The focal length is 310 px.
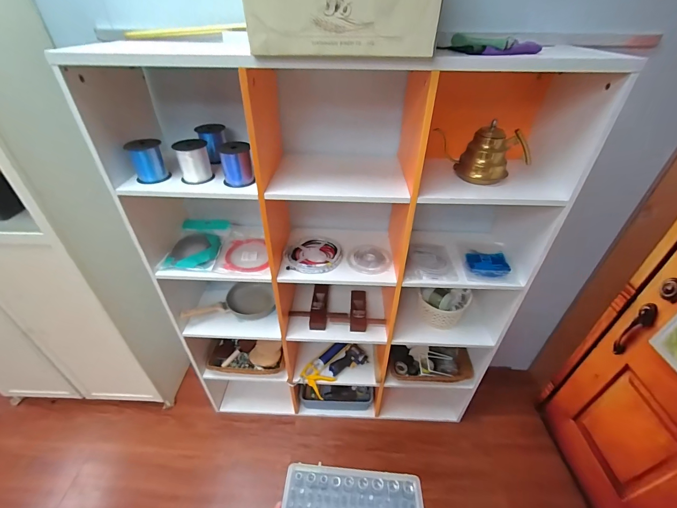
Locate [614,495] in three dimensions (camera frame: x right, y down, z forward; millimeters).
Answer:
(1041, 910, 1187)

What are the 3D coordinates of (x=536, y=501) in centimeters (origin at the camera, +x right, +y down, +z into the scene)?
(83.9, 104.8, 133.4)

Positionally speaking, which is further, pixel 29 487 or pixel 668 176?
pixel 29 487

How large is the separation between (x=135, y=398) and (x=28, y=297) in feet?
2.204

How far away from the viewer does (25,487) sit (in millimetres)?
1362

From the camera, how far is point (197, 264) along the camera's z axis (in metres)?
1.060

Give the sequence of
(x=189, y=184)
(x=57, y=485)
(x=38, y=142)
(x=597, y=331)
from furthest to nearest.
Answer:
(x=57, y=485) → (x=597, y=331) → (x=38, y=142) → (x=189, y=184)

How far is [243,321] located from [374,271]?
1.863 ft

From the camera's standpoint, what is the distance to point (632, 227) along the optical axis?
3.832 ft

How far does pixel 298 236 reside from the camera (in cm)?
117.5

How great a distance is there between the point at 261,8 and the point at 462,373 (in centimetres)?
144.4

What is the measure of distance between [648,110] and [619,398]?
105.0cm

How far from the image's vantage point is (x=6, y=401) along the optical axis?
1534 mm

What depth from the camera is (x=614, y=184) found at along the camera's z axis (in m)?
1.318

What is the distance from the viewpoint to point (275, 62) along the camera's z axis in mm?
644

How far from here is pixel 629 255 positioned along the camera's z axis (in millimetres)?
1145

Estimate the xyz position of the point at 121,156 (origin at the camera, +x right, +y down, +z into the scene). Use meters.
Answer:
(-0.581, -0.262, 0.845)

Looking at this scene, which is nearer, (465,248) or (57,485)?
(465,248)

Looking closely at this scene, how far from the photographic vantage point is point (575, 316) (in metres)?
1.469

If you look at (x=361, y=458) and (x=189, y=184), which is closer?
(x=189, y=184)

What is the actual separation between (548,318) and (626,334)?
0.642 m

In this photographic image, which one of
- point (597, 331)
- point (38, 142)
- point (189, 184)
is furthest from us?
point (597, 331)

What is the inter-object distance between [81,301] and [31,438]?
741 mm
